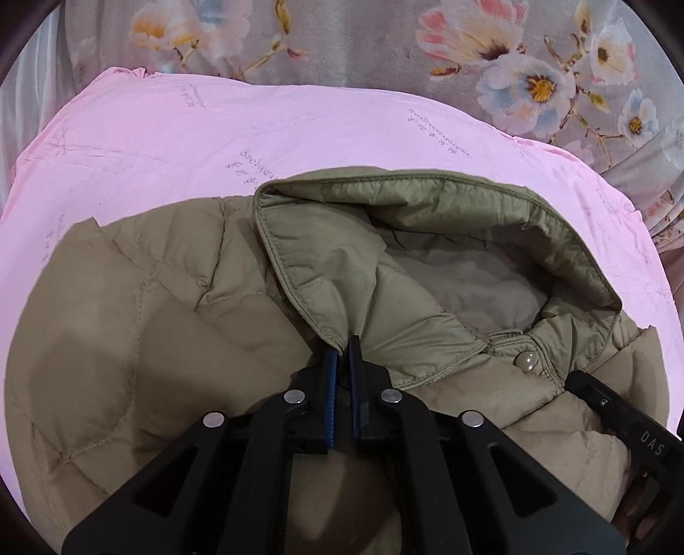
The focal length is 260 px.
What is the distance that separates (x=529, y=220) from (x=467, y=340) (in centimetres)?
8.0

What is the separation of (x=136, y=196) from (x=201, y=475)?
0.741 feet

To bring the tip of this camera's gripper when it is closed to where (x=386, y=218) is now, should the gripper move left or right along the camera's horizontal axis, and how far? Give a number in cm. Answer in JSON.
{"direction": "right", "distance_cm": 2.4}

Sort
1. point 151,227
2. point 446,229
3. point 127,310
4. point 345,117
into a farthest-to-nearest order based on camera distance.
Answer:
1. point 345,117
2. point 446,229
3. point 151,227
4. point 127,310

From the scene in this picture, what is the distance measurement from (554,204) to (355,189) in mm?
330

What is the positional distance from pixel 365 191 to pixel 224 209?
0.255 ft

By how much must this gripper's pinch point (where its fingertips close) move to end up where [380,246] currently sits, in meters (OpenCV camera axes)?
(0.020, -0.050, 0.001)

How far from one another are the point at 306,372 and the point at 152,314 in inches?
2.75

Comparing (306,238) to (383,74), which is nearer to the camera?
(306,238)

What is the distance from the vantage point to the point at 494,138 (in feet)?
1.081

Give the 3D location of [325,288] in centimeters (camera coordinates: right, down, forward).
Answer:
(-0.7, 0.5, 11.3)

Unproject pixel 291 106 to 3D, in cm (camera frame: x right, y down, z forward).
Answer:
(-6.7, -23.0, 29.5)

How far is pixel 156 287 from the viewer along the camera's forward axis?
0.096m

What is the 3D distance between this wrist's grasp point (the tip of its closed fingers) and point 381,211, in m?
0.072

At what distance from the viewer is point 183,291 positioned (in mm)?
102

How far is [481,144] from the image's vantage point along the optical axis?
300mm

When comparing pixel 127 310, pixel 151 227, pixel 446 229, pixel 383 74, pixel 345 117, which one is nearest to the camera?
pixel 127 310

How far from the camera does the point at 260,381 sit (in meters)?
0.089

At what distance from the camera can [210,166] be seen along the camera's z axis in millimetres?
210

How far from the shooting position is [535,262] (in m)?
0.151

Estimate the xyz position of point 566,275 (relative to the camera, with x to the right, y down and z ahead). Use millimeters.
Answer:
(158, -1, 134)

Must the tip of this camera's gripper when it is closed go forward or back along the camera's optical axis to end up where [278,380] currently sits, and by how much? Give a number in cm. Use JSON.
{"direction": "back", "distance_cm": 3.9}

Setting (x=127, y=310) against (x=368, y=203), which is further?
(x=368, y=203)

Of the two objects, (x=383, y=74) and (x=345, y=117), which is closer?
(x=345, y=117)

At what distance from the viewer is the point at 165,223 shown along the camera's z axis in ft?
0.375

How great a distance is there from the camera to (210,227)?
0.394 feet

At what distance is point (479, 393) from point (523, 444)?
36 mm
